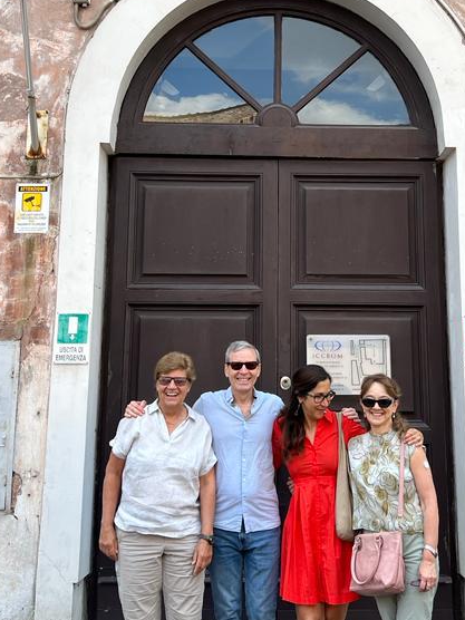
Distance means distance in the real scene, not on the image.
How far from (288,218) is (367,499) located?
205cm

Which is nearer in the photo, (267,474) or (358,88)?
(267,474)

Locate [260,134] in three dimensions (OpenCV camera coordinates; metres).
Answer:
(0.18, -1.15, 5.35)

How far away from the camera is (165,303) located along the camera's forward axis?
5275mm

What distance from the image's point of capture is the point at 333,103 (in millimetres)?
5463

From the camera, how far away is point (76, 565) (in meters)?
4.85

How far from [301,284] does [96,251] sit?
4.26 feet

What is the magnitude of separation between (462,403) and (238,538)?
5.41 feet

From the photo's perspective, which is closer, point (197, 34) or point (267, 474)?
point (267, 474)

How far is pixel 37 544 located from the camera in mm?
4918

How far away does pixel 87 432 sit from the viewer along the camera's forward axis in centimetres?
496

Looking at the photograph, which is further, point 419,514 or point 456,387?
point 456,387

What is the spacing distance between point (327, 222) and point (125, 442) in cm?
203

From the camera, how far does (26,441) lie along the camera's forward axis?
4.98 meters

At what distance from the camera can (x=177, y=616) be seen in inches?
162

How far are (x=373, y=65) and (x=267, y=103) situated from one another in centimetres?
79

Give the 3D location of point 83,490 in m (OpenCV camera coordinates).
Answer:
(-0.85, 1.02, 4.90)

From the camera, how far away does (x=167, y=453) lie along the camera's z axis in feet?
13.4

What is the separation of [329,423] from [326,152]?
1.99 m

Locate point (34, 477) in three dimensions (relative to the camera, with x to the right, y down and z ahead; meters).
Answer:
(-1.14, 0.96, 4.95)

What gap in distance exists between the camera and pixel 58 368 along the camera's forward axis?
196 inches
